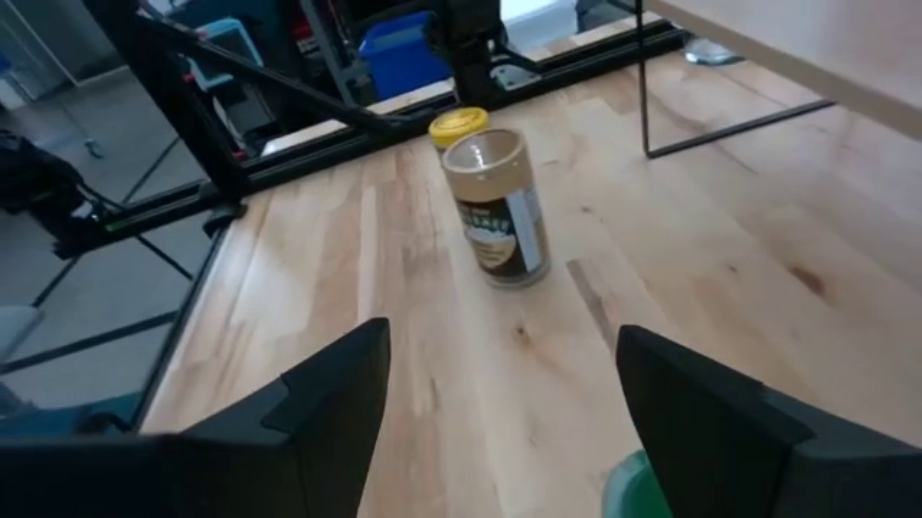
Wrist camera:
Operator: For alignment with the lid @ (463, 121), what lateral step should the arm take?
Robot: left 12mm
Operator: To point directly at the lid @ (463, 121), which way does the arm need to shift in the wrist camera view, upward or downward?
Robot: up
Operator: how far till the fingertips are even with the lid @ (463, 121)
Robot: approximately 284mm
